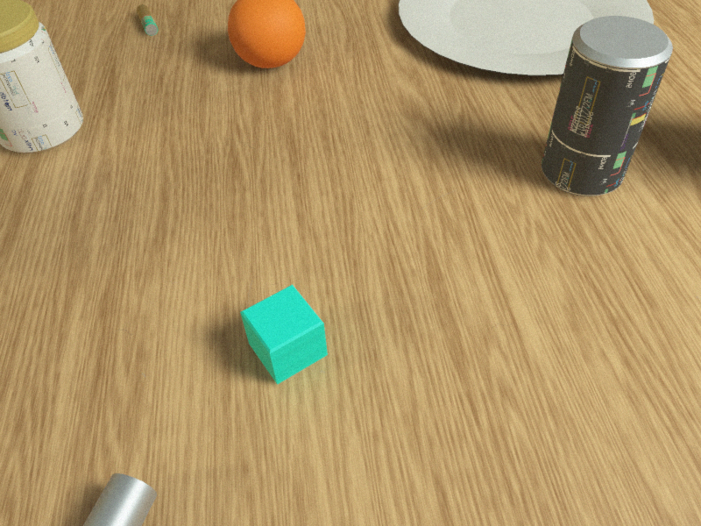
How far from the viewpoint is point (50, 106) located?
0.541 m

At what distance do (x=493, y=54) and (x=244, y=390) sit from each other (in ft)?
1.405

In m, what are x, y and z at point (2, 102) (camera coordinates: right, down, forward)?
(-0.289, -0.134, 0.519)

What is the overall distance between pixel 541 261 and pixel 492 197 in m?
0.074

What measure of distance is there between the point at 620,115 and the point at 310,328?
26.4 cm

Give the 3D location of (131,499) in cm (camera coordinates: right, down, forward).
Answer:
(-11.5, 12.4, 32.9)

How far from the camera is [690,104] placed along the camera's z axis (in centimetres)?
57.7

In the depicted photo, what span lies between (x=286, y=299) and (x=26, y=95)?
1.011 ft

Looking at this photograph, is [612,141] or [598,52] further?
[612,141]

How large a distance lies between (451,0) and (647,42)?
34.1 cm

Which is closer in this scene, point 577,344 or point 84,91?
point 577,344

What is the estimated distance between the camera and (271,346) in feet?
1.222

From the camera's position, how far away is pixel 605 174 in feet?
1.576

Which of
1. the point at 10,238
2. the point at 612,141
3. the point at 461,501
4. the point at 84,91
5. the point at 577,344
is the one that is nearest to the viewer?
the point at 461,501

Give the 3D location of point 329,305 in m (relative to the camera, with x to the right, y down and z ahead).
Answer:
(-0.015, 0.030, 0.439)

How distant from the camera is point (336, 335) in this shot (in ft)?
1.386

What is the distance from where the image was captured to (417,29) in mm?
659

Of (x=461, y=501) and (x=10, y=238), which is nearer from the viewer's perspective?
(x=461, y=501)

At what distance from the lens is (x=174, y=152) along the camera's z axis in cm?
56.0

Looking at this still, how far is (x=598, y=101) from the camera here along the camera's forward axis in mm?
435

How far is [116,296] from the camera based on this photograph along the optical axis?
0.452 meters

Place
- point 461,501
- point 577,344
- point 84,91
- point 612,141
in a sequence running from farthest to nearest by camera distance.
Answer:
point 84,91 > point 612,141 > point 577,344 > point 461,501

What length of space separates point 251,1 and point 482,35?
9.66 inches
